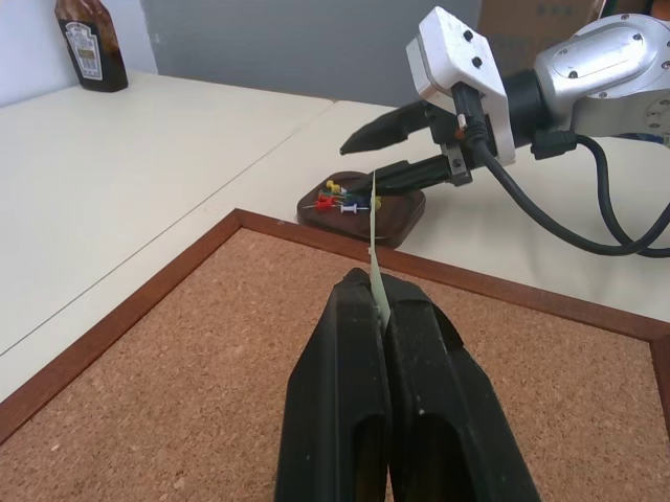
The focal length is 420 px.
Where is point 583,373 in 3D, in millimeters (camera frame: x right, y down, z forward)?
(123, 61, 202)

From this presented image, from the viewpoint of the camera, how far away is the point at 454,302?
243 mm

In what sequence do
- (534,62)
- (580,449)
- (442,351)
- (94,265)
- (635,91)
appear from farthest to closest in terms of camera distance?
(94,265), (534,62), (635,91), (580,449), (442,351)

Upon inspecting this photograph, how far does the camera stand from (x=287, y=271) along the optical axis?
0.879 ft

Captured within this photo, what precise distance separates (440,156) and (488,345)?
0.423 ft

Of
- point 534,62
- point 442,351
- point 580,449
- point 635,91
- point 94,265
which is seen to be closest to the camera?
point 442,351

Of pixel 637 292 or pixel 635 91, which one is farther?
pixel 637 292

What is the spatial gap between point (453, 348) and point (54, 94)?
74.3 centimetres

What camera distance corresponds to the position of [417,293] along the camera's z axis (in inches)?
3.21

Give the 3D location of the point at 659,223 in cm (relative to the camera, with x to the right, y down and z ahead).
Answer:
(19.4, -1.7, 24.4)

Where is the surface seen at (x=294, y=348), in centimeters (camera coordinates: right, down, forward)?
(-2.2, 5.1, 21.7)

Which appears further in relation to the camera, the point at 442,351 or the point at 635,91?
the point at 635,91

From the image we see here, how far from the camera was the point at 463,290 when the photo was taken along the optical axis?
25.2 cm

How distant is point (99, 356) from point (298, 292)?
0.369 feet

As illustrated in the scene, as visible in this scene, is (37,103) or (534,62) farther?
(37,103)

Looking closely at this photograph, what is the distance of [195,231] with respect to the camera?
0.319 meters

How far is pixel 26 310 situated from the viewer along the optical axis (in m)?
0.251

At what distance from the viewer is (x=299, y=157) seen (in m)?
0.433

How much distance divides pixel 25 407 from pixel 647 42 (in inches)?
14.56

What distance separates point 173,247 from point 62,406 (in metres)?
0.137

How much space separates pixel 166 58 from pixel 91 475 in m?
0.813

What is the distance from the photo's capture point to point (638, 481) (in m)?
0.162

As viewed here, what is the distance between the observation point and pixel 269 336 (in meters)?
0.224
